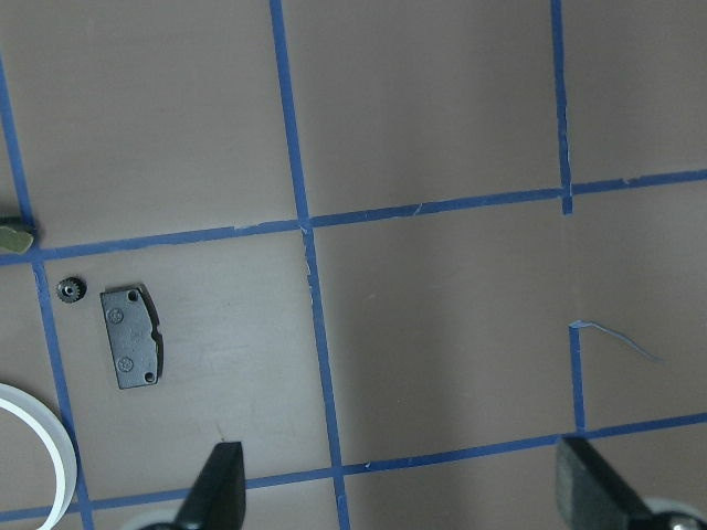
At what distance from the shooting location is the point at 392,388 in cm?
48.9

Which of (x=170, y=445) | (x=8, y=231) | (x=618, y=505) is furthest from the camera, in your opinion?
(x=170, y=445)

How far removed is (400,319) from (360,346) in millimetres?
45

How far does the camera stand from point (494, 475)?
50.5 centimetres

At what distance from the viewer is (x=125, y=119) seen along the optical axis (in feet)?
1.460

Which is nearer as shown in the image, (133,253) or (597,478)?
(597,478)

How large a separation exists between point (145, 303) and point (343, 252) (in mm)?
183

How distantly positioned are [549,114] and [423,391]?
28.2cm

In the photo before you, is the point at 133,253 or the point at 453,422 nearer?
the point at 133,253

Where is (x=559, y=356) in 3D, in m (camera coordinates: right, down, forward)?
(0.196, 0.086, 0.494)

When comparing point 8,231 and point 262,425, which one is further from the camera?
point 262,425

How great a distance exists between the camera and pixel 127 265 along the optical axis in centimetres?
46.0

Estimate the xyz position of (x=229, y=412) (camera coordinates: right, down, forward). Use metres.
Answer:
(-0.120, 0.137, 0.482)

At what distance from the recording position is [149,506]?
19.25 inches

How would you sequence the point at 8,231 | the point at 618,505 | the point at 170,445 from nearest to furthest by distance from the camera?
the point at 618,505, the point at 8,231, the point at 170,445

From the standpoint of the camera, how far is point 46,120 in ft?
1.448

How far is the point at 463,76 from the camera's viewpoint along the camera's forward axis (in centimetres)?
45.7

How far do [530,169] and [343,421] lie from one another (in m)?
0.294

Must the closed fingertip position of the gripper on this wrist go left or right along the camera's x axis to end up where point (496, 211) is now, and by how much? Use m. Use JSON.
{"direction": "right", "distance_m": 0.117}

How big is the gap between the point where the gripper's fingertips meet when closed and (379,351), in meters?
0.324

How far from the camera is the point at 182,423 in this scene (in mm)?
481

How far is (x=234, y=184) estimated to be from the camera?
45.7cm

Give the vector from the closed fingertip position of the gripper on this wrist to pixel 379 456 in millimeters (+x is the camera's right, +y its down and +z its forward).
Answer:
(10, 126, 336)

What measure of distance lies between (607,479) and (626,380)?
439 mm

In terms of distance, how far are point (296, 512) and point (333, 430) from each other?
0.299 ft

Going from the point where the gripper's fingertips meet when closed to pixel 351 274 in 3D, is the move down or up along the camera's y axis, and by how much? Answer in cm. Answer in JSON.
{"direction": "up", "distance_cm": 5.1}

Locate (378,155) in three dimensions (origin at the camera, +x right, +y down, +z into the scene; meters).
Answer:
(0.020, -0.101, 0.461)
